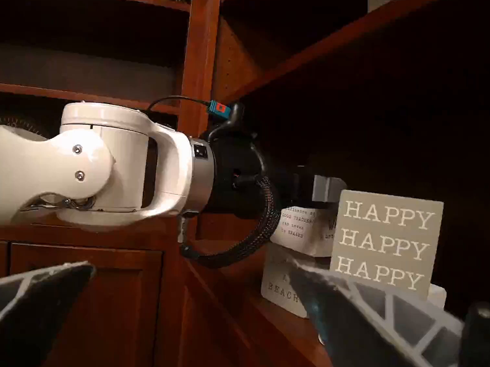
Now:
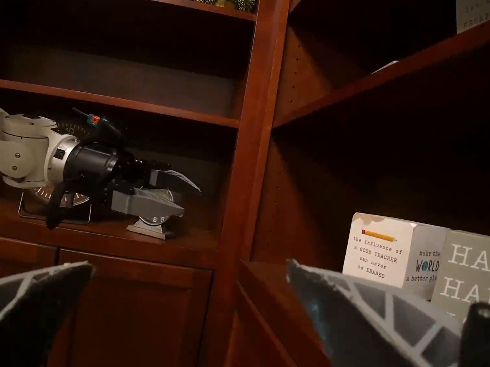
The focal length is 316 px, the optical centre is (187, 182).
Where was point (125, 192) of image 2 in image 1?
moved
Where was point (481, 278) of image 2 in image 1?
[373, 227]
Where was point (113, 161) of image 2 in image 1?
moved
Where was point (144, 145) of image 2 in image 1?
hidden
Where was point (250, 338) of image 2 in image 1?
[199, 307]
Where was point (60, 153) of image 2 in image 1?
moved
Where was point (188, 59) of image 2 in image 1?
[128, 49]
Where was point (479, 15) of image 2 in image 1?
[388, 1]
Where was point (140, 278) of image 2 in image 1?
[93, 265]
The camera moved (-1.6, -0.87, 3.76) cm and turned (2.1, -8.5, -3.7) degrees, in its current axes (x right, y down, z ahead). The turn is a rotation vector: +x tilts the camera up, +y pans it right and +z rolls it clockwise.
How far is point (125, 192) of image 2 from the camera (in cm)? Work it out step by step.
In image 1: it moved, so can't triangulate
Estimated depth ≈ 36.4 cm
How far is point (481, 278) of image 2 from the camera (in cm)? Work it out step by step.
In image 1: (373, 227)
Lens distortion: too large to triangulate
Estimated depth ≈ 17.2 cm
